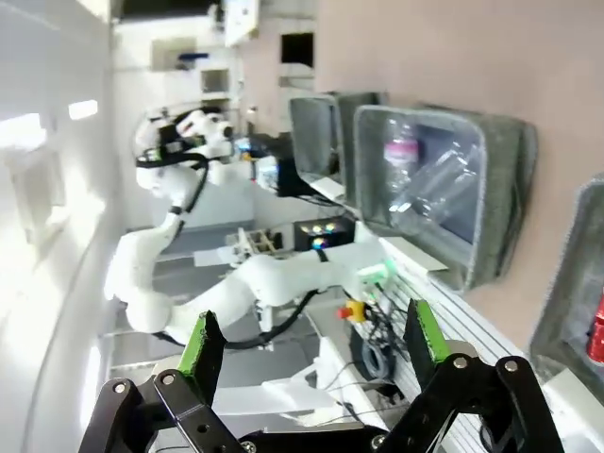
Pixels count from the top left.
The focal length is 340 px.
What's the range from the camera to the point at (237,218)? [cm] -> ~489.2 cm
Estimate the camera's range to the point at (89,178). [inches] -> ~135.3 in
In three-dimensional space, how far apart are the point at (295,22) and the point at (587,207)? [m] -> ~2.540 m
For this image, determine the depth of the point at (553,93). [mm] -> ~290 mm
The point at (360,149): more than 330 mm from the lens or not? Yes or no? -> yes
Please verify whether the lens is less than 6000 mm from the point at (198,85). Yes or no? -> yes
